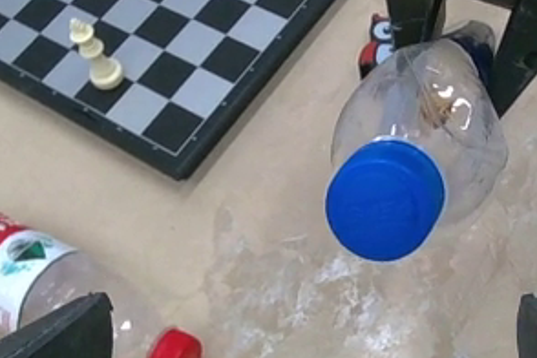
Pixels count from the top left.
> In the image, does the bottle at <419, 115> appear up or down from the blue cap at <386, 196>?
Up.
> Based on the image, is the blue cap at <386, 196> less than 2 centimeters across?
No.
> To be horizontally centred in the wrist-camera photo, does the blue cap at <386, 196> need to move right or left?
Left.
